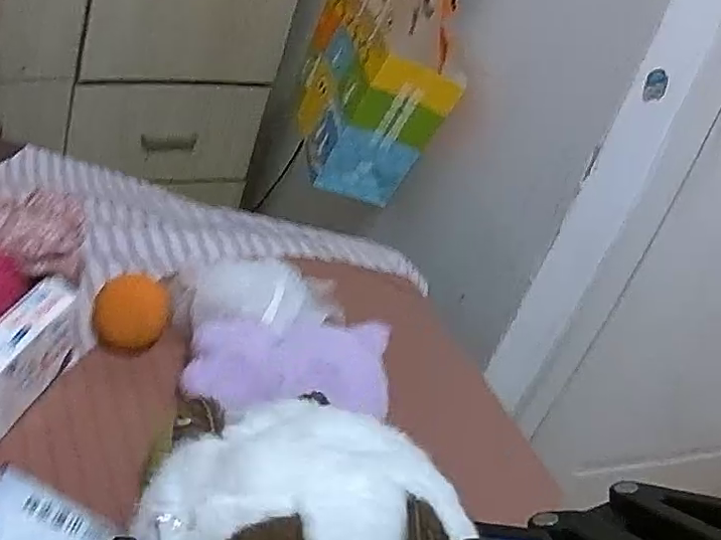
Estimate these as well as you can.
**Question:** distance from camera to the orange ball near (132,304)?
**Answer:** ~38.3 cm.

**Question:** I'm about to grab the orange ball near (132,304). How wide is it?
**Answer:** ~4.1 cm.

**Question:** distance from camera to the white fluffy toy near (299,536)?
**Answer:** ~13.7 cm.

